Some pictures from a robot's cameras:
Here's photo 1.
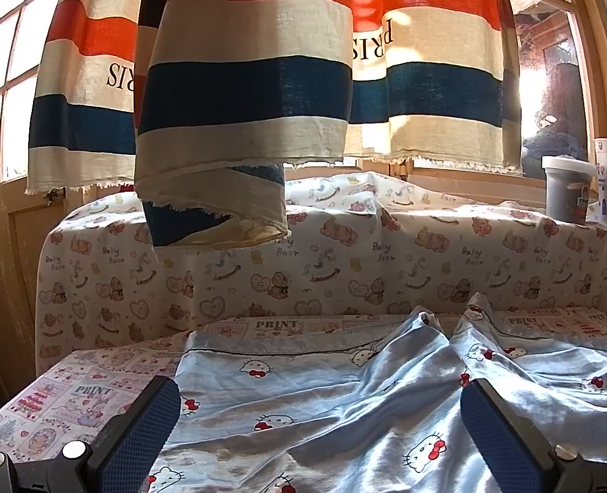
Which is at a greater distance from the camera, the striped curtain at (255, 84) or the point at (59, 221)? the point at (59, 221)
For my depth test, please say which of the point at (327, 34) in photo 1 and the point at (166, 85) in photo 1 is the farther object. the point at (327, 34) in photo 1
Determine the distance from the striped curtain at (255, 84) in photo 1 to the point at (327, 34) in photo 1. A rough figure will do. 10 cm
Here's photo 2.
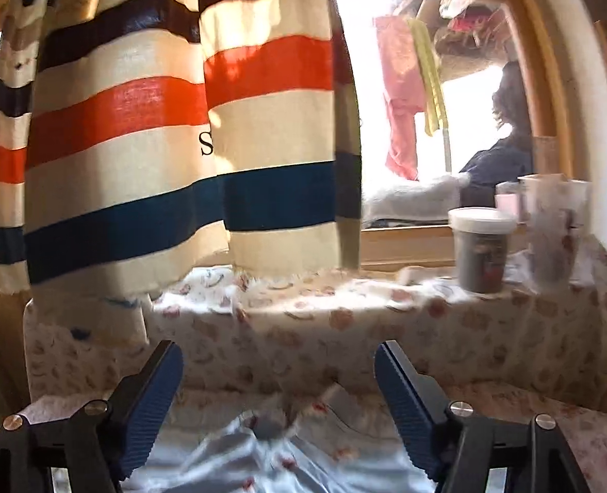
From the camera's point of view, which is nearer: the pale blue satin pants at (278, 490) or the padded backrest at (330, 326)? the pale blue satin pants
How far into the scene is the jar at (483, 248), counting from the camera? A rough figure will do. 39 cm
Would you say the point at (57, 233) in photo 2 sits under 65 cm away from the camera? yes
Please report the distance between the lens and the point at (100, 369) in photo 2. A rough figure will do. 48 cm
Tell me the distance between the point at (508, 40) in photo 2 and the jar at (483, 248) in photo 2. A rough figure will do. 114 cm
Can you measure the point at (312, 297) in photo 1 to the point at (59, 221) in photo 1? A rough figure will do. 62 cm
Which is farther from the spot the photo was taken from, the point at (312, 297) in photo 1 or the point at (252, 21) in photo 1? the point at (312, 297) in photo 1
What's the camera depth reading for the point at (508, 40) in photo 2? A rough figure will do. 88 cm
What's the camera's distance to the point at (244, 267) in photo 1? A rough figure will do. 43 cm
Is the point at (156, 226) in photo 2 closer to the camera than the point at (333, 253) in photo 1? yes
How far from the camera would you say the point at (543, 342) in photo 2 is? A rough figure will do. 37 cm
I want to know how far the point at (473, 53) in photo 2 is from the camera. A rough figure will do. 112 cm
